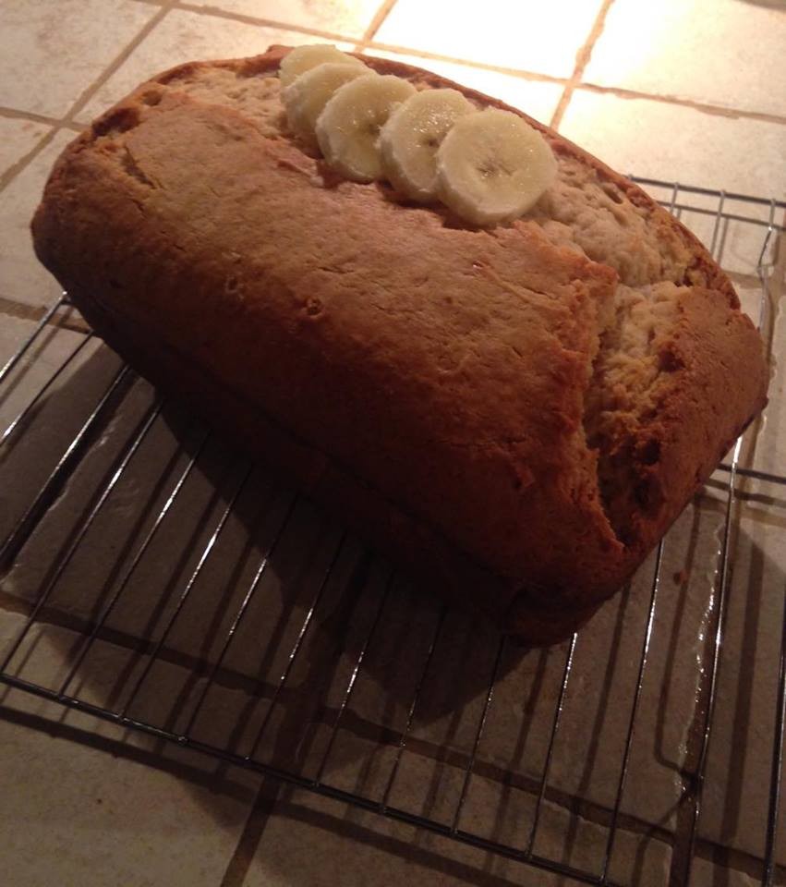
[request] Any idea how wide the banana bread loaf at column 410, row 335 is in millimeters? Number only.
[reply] 115
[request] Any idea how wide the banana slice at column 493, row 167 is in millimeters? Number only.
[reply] 31
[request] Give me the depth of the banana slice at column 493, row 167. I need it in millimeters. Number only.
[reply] 354
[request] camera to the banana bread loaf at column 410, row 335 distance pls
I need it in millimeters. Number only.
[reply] 327
